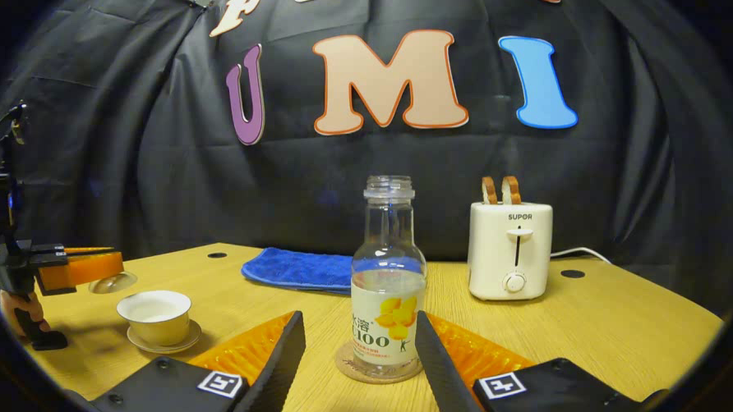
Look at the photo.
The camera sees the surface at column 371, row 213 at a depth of 7.6 in.
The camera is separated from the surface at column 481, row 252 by 14.0 in.
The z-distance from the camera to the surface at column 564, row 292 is 12.9 in.
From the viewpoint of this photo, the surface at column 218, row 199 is 29.7 in away.
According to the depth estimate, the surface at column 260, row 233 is 28.7 in from the camera.
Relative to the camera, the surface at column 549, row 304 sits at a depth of 11.9 in.
